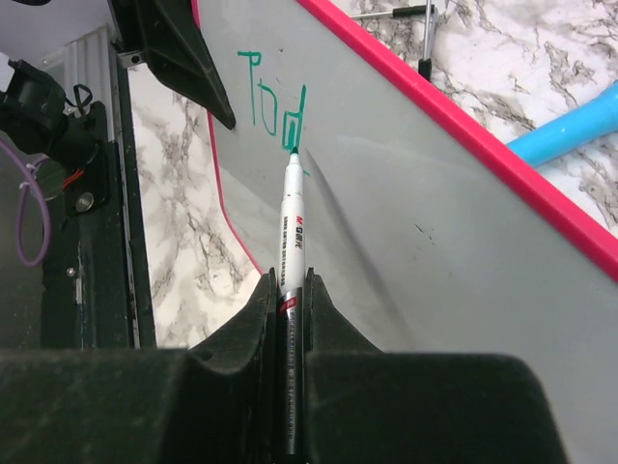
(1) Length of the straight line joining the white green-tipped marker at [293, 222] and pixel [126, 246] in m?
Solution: 0.421
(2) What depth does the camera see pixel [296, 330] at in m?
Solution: 0.094
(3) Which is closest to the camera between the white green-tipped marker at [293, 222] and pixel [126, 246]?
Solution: white green-tipped marker at [293, 222]
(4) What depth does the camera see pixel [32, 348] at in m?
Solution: 0.473
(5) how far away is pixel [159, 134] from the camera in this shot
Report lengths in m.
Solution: 0.553
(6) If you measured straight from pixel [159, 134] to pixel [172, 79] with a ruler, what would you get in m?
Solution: 0.305
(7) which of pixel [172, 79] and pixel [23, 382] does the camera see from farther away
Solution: pixel [172, 79]
